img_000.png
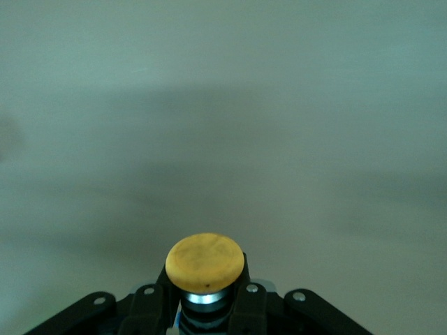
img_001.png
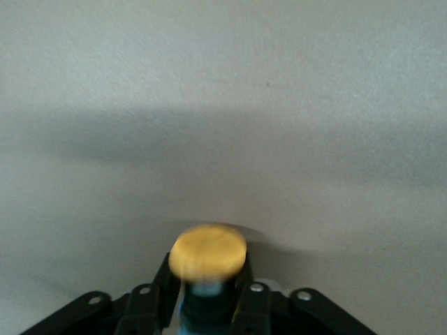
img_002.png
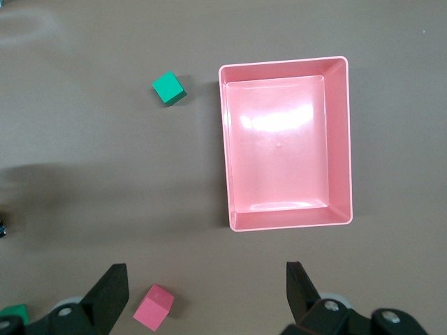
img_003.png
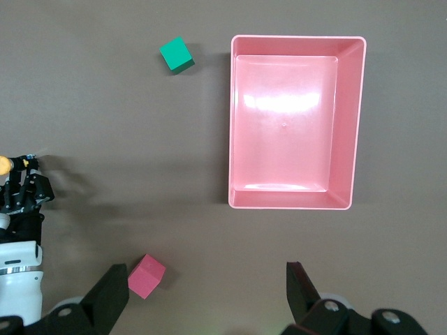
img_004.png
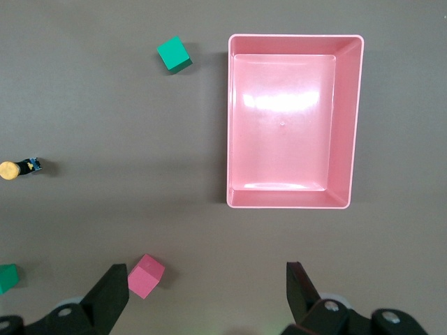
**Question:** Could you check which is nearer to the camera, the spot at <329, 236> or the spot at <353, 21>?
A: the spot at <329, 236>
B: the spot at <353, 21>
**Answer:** B

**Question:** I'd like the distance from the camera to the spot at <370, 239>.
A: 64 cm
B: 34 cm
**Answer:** A

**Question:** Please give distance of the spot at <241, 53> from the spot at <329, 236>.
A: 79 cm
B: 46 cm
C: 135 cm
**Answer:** B

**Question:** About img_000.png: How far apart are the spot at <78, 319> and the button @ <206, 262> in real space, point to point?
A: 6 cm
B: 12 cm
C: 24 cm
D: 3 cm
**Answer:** A

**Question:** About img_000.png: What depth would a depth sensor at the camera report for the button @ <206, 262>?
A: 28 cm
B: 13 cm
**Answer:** B

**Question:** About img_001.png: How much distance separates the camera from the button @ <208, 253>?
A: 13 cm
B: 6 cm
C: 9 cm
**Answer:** A

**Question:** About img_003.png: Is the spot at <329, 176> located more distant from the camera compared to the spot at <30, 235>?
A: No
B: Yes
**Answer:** B

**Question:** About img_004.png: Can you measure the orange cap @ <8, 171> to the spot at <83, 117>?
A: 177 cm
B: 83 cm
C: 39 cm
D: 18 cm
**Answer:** D

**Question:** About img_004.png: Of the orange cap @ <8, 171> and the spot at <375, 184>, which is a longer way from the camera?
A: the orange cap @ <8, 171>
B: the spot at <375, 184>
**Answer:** B

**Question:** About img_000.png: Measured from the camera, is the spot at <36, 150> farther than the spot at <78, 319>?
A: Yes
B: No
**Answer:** A

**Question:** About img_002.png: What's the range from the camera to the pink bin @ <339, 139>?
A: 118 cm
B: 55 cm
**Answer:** B

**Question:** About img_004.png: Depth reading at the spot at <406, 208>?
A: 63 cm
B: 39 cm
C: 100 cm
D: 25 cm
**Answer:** A

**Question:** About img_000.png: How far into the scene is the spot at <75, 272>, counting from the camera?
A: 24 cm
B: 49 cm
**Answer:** B

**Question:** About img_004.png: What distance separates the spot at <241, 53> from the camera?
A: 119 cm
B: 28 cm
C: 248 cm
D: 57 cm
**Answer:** D

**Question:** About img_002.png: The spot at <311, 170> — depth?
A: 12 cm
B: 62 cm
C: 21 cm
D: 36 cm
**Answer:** B

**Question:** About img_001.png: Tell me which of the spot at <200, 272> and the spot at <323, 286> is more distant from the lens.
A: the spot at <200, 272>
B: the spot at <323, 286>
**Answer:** B

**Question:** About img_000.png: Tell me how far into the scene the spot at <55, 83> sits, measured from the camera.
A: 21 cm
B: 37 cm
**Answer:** B

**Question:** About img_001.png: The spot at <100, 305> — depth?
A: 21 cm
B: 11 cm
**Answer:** B

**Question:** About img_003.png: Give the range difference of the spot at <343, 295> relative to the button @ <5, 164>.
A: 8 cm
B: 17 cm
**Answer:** B

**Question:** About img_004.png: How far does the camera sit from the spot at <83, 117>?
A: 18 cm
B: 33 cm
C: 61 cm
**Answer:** C

